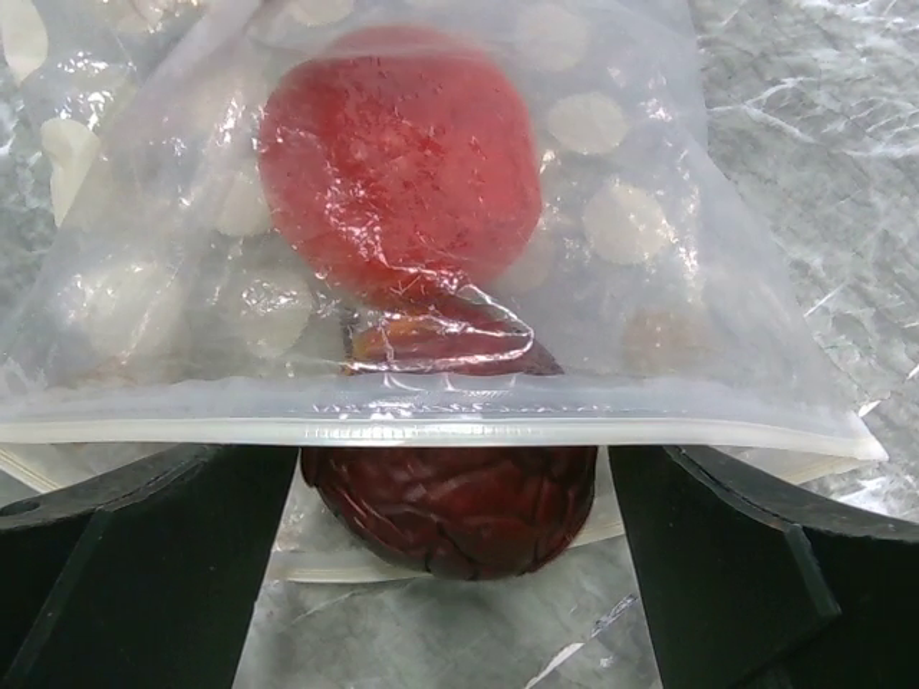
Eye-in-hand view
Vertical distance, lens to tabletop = 177 millimeters
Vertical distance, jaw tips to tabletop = 29 millimeters
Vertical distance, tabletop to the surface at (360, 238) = 46 millimeters
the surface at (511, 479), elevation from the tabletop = 55 millimeters
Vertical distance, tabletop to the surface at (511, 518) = 53 millimeters
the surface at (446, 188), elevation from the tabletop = 46 millimeters
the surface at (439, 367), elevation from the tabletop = 46 millimeters
